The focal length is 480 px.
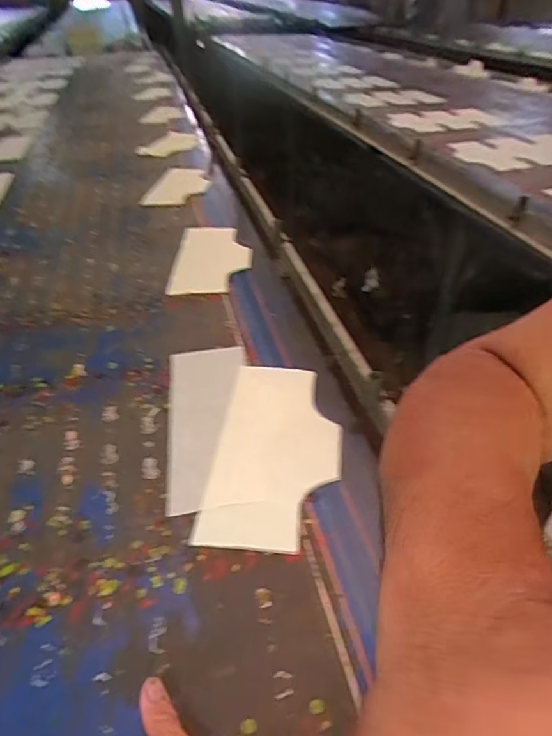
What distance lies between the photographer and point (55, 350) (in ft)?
2.583

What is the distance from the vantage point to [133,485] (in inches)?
22.78

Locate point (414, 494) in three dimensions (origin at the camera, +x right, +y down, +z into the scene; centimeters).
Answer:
(6.3, 5.8, 22.1)

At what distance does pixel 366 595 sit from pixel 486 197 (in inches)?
43.27

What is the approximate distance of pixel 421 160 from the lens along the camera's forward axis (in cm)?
158.8

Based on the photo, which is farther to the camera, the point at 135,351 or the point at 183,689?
the point at 135,351

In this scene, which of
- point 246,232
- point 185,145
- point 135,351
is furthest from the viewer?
point 185,145

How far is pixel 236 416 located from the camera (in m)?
0.660

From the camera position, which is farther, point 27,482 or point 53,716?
point 27,482

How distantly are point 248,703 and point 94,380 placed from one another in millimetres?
489

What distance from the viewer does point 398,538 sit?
0.646 ft

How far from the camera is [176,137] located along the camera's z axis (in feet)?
6.197

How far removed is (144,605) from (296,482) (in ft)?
0.685

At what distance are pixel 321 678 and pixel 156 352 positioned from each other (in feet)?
1.758

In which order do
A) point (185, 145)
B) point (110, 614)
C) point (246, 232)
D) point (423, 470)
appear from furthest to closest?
point (185, 145) → point (246, 232) → point (110, 614) → point (423, 470)

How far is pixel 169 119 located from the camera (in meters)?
2.138

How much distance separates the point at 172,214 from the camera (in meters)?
1.234

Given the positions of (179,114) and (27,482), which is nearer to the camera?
(27,482)

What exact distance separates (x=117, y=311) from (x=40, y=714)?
632mm

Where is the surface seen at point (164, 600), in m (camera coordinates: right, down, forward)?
(-0.109, 0.227, 0.473)

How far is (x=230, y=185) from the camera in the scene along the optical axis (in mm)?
1465

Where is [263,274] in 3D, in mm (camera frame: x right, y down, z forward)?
(-26, -193, 1001)

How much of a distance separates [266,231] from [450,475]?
1009 mm
